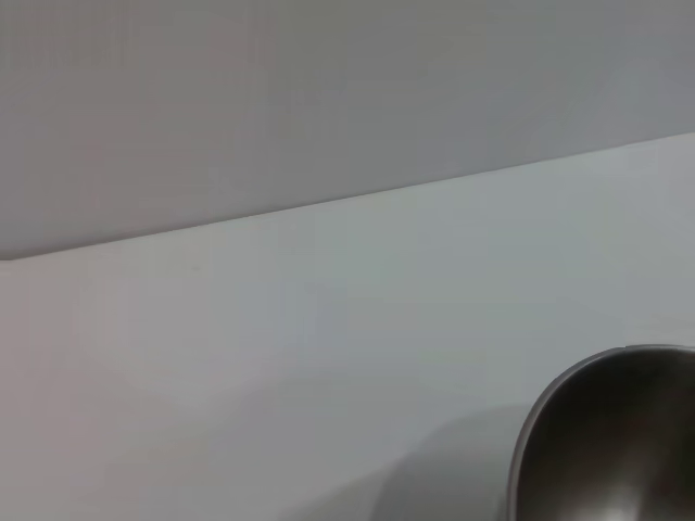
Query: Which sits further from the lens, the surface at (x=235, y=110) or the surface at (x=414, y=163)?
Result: The surface at (x=414, y=163)
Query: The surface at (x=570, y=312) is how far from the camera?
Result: 43.4 cm
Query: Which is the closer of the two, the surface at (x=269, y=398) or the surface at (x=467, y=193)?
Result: The surface at (x=269, y=398)
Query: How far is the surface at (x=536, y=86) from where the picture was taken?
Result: 50.0 cm
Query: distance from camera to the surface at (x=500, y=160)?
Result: 54.9 cm
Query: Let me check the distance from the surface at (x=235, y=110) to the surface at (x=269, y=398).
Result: 17.5 cm
